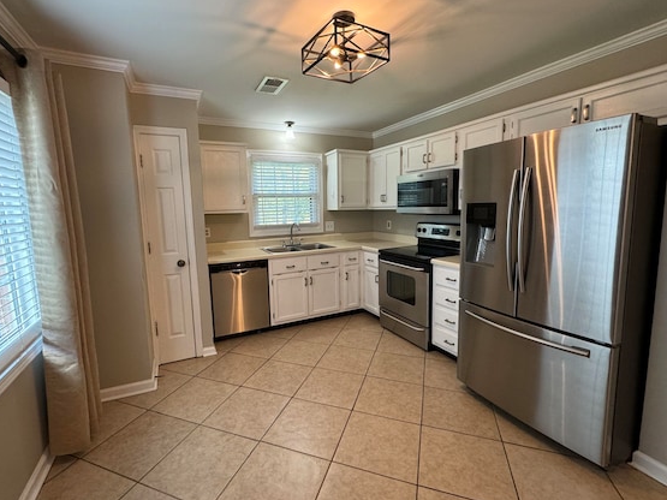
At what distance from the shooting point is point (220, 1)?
1563mm

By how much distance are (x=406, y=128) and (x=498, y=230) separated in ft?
7.85

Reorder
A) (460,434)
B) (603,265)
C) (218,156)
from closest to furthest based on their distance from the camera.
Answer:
(603,265) < (460,434) < (218,156)

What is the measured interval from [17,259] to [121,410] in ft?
4.17

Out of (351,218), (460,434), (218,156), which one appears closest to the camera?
(460,434)

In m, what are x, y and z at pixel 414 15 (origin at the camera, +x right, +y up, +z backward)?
(0.45, 1.31, -1.76)

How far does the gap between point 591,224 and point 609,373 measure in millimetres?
731

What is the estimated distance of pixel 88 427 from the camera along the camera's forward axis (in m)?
1.78

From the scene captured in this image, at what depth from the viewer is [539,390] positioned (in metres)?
1.89

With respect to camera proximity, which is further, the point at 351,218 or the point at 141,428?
the point at 351,218

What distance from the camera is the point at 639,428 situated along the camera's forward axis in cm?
176

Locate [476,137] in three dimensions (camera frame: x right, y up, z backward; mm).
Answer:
(1258, 998, -2833)

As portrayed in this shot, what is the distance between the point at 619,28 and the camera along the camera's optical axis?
78.4 inches

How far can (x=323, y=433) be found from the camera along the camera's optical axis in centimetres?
199

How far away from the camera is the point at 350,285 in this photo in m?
3.96

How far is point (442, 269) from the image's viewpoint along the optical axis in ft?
9.24

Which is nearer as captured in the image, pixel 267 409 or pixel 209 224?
pixel 267 409

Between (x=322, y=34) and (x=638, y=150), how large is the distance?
67.0 inches

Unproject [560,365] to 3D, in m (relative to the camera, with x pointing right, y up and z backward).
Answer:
(1.23, -0.63, -1.79)

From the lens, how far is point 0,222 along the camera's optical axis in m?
1.43

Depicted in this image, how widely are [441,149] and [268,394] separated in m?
2.70

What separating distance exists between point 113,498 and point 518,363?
7.57ft

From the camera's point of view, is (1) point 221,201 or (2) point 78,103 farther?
(1) point 221,201
